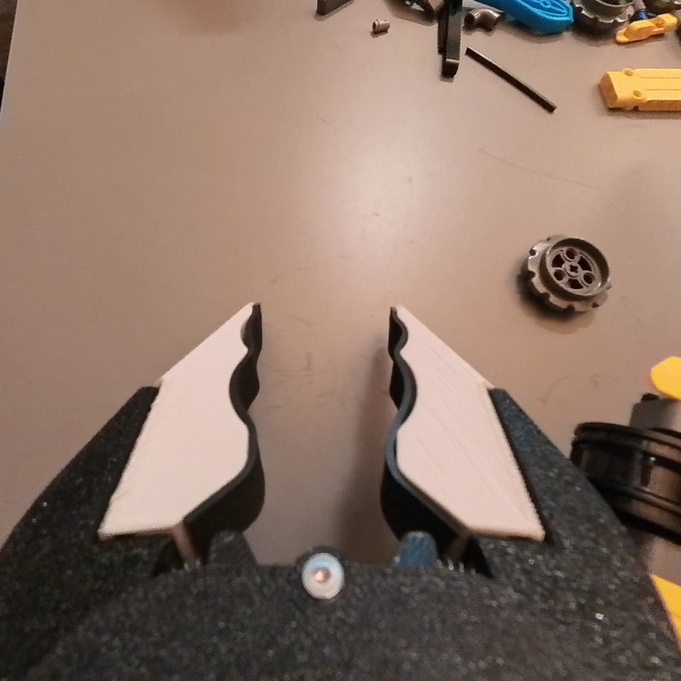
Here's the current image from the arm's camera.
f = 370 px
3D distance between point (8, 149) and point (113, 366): 13.1 centimetres
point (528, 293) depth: 18.0 centimetres
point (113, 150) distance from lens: 18.4 centimetres
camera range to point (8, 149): 17.9 centimetres
